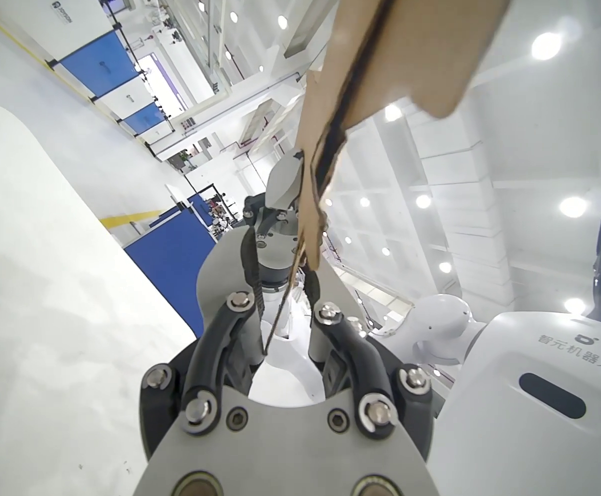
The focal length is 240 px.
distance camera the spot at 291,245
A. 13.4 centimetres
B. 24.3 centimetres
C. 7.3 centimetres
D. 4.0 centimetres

B

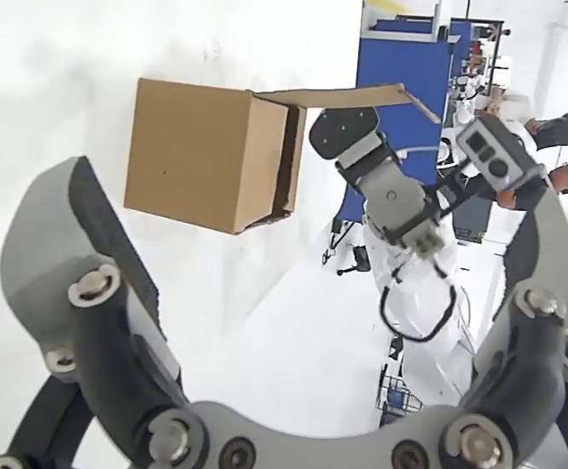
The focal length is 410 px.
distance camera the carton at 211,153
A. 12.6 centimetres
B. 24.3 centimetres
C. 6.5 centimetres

B

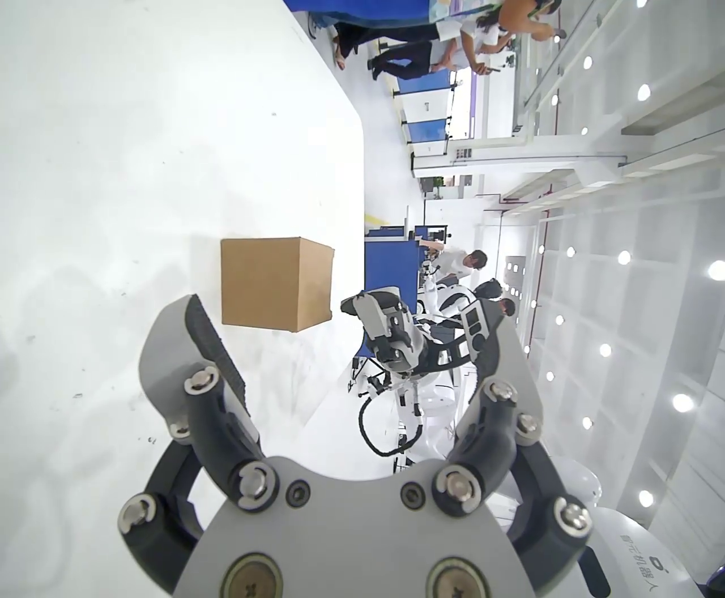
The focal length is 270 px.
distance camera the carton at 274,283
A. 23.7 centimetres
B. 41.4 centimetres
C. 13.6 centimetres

A

